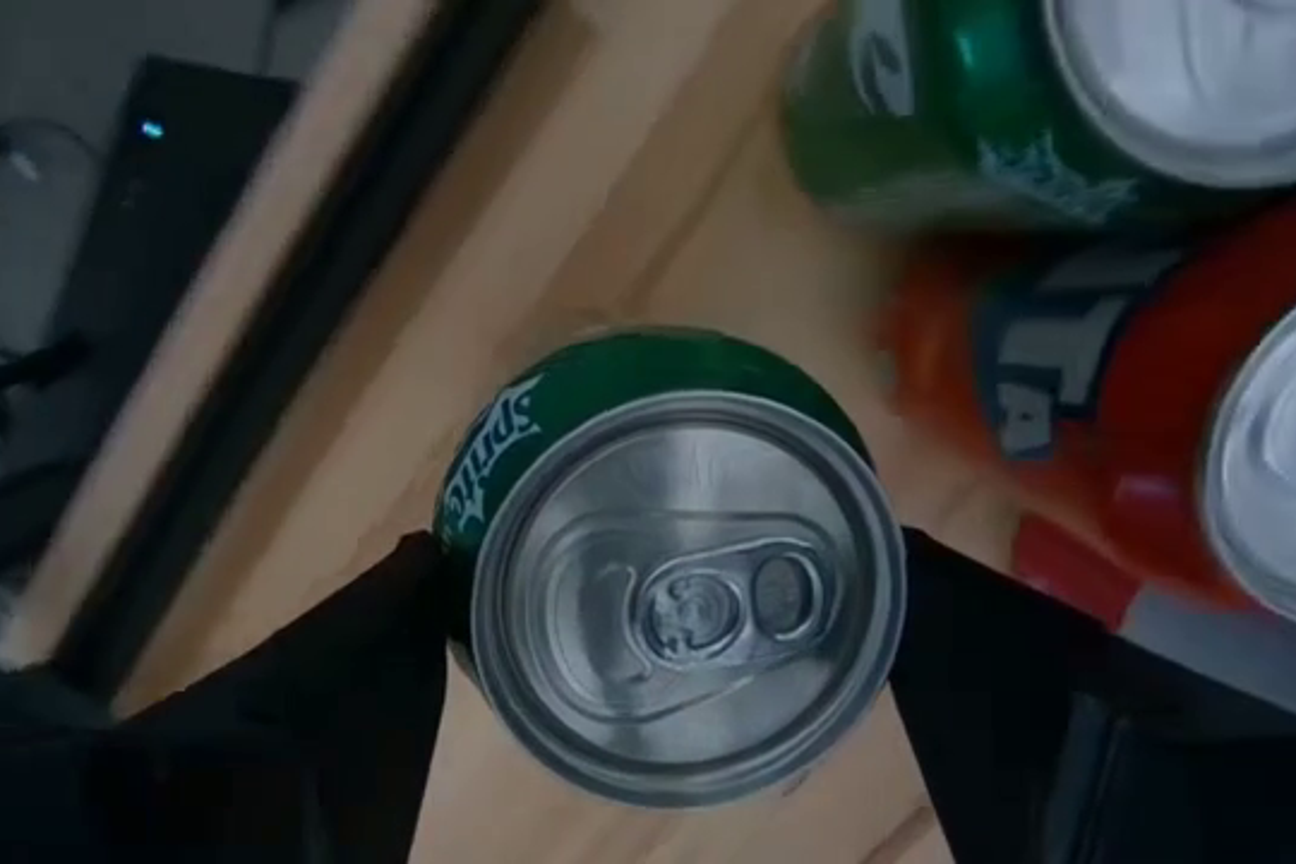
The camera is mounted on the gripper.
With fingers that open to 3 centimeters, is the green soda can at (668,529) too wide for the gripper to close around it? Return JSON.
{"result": true}
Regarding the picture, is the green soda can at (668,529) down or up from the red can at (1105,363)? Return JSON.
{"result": "down"}
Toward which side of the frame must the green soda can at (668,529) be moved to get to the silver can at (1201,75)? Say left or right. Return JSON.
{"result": "right"}
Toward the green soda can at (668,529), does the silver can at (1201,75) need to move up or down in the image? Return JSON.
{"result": "down"}
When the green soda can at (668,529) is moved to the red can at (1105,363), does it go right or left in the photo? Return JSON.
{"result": "right"}
